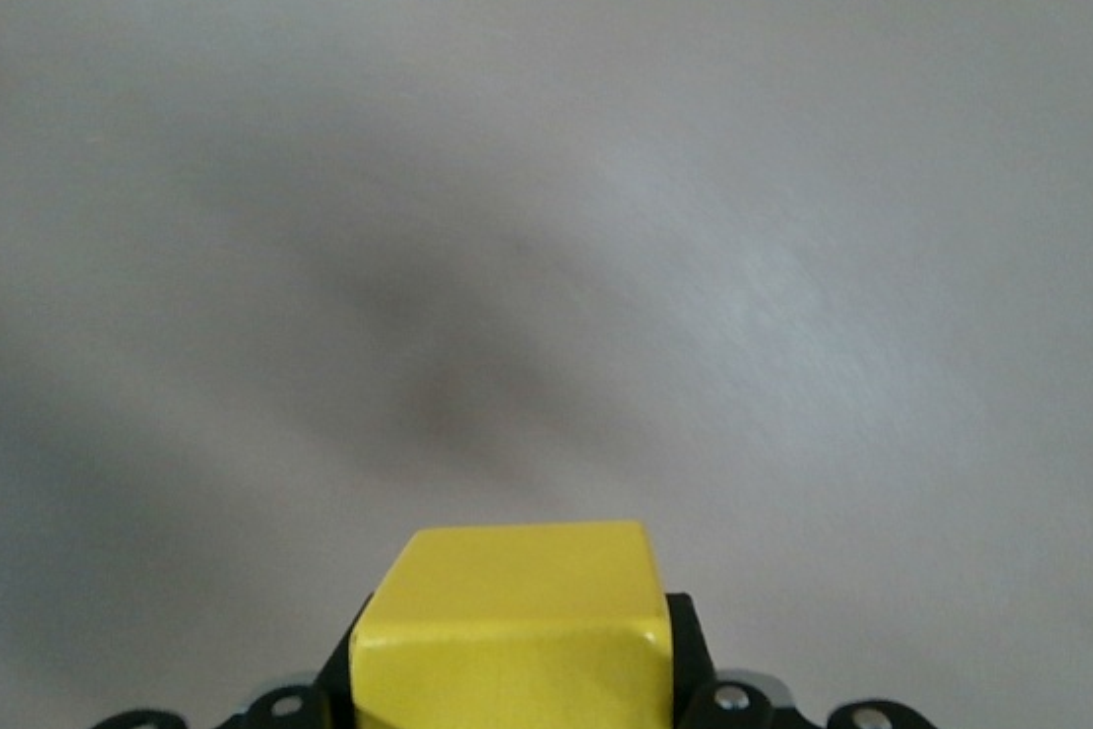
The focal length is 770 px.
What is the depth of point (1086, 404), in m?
0.29
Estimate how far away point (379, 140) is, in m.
0.29
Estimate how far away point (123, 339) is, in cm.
30.0
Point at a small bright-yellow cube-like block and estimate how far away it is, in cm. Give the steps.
Position in the image: (511, 676)
Edge pixels: (349, 671), (672, 671)
Span in pixels = 672 - 349 = 323 px
Actual span ≈ 5.1 cm
Distance from the camera = focal length × actual span / span in pixels = 770 × 5.1 / 323 = 12.2 cm
